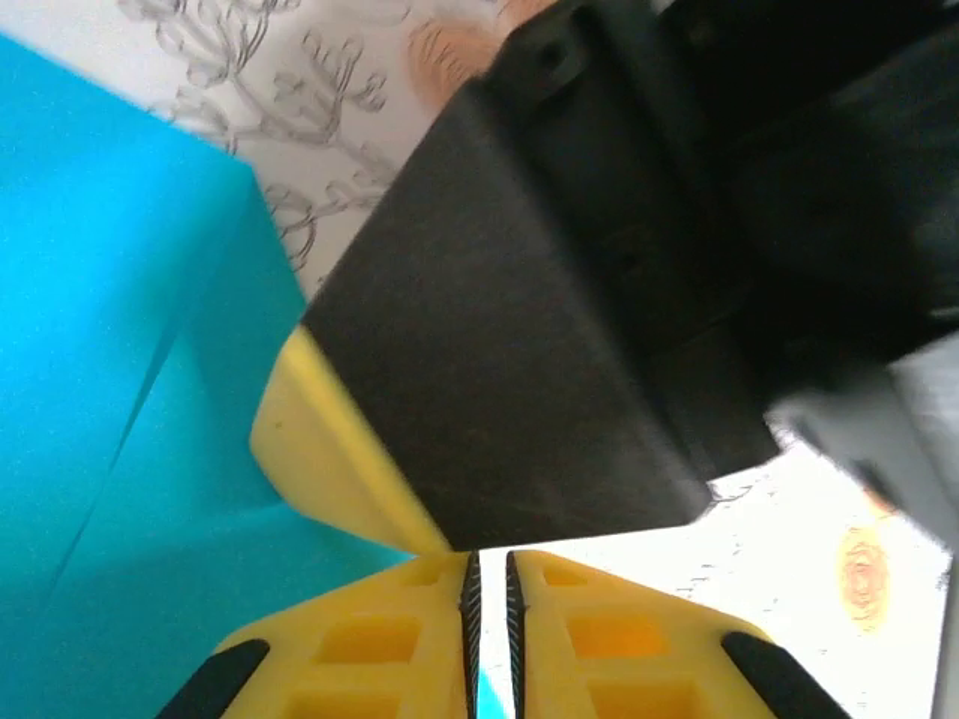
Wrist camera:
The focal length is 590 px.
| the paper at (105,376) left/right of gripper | Left. |
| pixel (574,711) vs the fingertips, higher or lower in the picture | Lower. |
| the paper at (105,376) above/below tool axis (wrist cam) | Up: 3 centimeters. |
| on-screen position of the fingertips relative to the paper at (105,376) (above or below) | Below. |
